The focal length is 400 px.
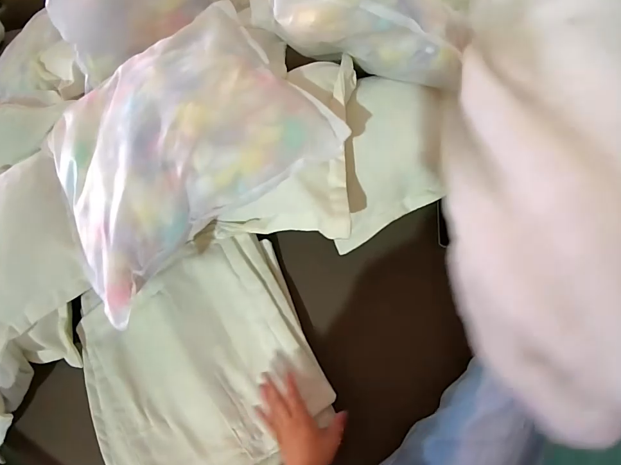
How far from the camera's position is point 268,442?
561mm

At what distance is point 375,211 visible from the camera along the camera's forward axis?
2.000ft

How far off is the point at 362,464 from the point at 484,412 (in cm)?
22.1

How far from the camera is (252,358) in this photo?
0.599m

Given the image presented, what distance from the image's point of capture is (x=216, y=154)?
442 millimetres

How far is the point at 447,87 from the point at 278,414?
0.553m

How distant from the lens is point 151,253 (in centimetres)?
46.5

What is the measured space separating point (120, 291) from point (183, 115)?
0.223 m

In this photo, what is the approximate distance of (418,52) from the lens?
526 mm

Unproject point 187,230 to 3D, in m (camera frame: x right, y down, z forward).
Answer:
(-0.158, -0.004, 0.485)

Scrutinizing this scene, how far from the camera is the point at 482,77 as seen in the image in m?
0.445

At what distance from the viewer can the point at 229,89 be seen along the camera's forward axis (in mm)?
451

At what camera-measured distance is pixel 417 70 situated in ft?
1.873

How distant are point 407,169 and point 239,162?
0.283 metres

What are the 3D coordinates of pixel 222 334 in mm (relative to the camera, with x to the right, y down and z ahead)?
(-145, 159, 608)

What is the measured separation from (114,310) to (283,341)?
0.267 meters

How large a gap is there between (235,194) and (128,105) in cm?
19.5

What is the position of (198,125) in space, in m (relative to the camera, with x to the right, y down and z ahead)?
(-0.135, -0.124, 0.439)
